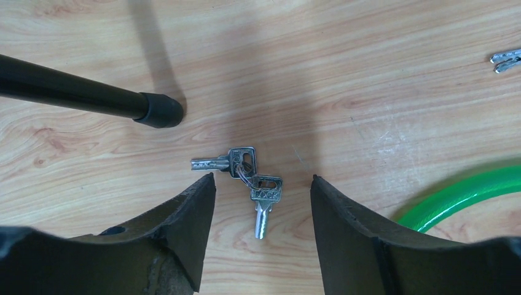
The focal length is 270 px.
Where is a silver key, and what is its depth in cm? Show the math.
Location: (225, 163)
Edges: (192, 165), (255, 162)
Apparent span = √((255 - 192)² + (165 - 162)²) = 63 px
True span ≈ 3.9 cm
Distance from the camera = focal length × true span / apparent span = 270 × 3.9 / 63 = 16.7 cm
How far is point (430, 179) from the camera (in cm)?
14.4
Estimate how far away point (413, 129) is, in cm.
14.0
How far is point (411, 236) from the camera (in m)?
0.07
